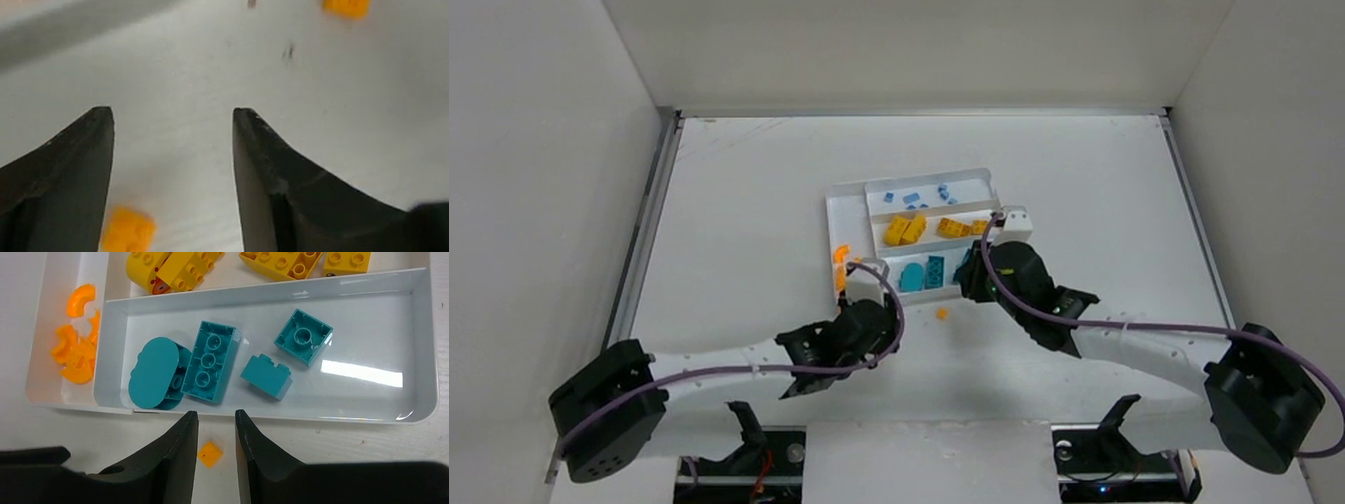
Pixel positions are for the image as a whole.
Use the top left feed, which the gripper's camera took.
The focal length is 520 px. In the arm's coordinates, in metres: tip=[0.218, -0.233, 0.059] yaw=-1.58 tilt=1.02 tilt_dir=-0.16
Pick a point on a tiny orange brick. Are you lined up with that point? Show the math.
Tiny orange brick: pixel (128, 234)
Where the gripper would land, going straight down: (152, 119)
Gap right in the picture ≈ -0.010 m
Gap up in the picture ≈ -0.042 m
Picture right, in the arm's axes = (cos(yaw), sin(yaw)) = (cos(-1.58), sin(-1.58)) = (-0.009, -1.000)
Picture up, in the arm's axes = (-sin(yaw), cos(yaw)) = (1.000, -0.009)
Move = gap right × picture right + gap up × picture up = -0.010 × (-0.009, -1.000) + (-0.042) × (1.000, -0.009) = (-0.042, 0.010) m
Target = tip + move = (0.218, -0.233) + (-0.042, 0.010) = (0.176, -0.223) m
Length of the move = √((-0.042)² + 0.010²) = 0.043 m
Lined up (within 0.02 m)? 0.043 ≥ 0.02, so no
